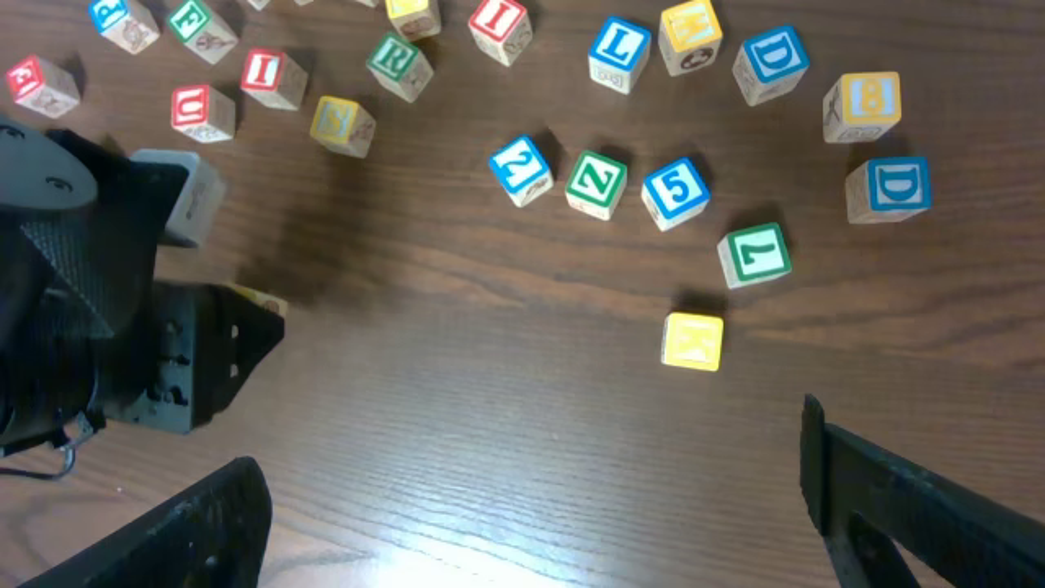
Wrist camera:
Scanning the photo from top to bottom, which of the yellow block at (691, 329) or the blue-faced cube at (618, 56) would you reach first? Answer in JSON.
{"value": "the blue-faced cube"}
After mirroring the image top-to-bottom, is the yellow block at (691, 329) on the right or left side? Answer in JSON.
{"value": "right"}
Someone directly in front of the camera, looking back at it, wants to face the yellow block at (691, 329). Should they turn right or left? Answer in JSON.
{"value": "left"}
